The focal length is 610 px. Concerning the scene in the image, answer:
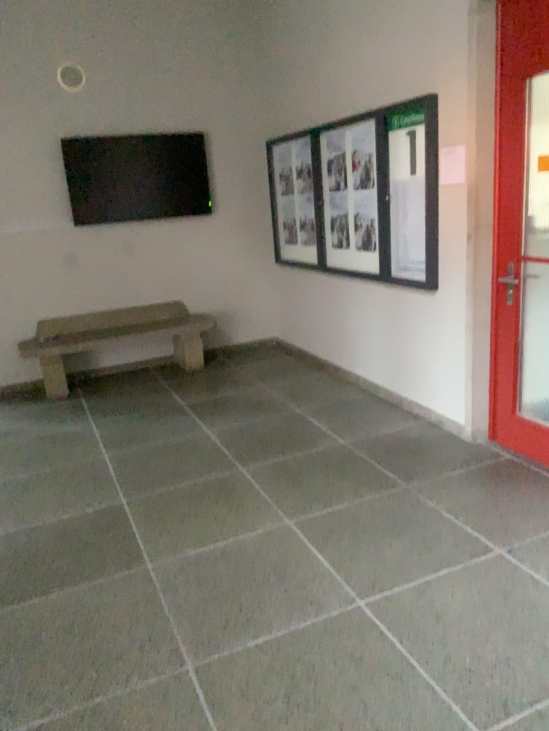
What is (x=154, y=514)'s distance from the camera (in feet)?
10.3

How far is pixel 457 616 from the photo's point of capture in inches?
87.9

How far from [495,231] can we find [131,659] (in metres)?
2.69

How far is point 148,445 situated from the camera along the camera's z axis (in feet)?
13.3

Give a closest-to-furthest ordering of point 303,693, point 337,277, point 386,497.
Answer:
1. point 303,693
2. point 386,497
3. point 337,277

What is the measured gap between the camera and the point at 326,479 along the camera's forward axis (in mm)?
3373

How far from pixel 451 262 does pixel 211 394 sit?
2.23m

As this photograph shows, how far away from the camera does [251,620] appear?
7.60 ft

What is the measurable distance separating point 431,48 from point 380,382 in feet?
7.40

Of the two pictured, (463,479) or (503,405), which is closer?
(463,479)

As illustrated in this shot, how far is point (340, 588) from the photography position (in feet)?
8.05

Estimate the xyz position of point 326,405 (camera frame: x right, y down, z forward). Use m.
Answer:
(0.39, 0.35, 4.47)

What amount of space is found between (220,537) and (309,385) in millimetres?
2195

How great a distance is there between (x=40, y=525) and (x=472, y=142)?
9.94ft

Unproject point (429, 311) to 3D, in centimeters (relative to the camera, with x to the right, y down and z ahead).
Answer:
(100, -30, 390)

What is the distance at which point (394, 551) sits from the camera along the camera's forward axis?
8.75 ft

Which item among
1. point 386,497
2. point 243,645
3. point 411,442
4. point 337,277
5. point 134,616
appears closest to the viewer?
point 243,645

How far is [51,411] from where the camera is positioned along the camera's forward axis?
4.86 metres

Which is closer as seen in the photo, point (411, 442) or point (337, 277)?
point (411, 442)

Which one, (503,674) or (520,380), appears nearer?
(503,674)

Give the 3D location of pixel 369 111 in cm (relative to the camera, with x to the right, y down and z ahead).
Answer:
(64, -165, 408)

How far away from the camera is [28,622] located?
2408 millimetres

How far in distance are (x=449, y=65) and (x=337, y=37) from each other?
129 cm
